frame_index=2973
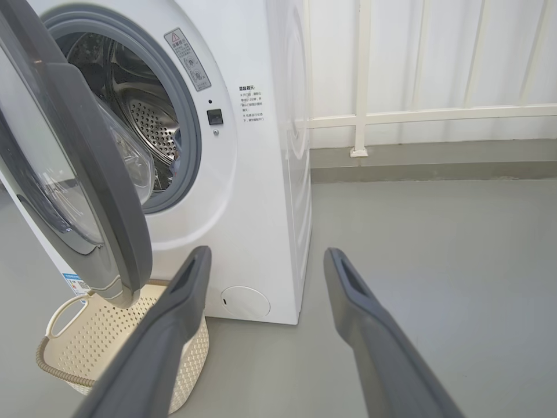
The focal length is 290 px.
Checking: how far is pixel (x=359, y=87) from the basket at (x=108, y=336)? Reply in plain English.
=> Roughly 1.052 m.
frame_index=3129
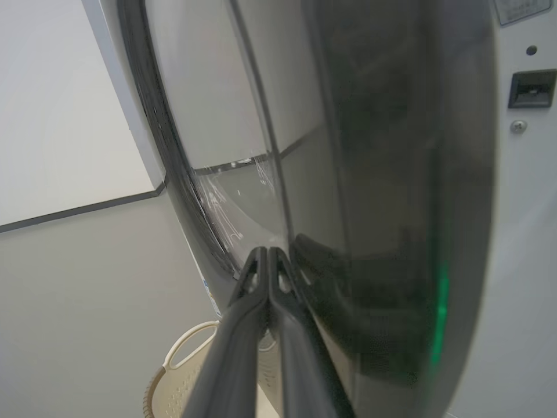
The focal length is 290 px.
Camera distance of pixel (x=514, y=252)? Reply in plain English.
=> About 0.187 m from the camera.
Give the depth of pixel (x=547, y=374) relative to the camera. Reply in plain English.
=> Roughly 0.205 m from the viewpoint.
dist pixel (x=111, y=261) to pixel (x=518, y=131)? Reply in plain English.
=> Around 1.067 m.
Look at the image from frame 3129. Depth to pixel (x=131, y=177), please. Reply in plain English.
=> 1.386 m from the camera.
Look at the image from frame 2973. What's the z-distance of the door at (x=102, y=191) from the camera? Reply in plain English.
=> About 0.220 m from the camera.
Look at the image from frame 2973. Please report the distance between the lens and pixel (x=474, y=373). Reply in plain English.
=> Roughly 0.495 m.
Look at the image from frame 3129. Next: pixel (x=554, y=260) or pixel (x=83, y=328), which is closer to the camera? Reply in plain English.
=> Going with pixel (x=554, y=260).
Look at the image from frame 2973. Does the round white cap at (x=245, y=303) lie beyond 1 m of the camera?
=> No.
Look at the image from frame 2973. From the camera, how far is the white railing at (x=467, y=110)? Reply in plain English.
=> 1.079 m, roughly.
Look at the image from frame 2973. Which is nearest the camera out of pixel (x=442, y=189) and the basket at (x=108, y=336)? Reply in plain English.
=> The basket at (x=108, y=336) is the nearer one.
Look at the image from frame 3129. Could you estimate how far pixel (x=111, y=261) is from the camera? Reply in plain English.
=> Roughly 0.936 m from the viewpoint.
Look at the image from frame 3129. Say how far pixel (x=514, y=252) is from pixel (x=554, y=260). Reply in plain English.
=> That's roughly 0.020 m.
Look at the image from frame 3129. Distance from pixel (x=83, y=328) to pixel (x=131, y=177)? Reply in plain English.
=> Straight line: 0.875 m.
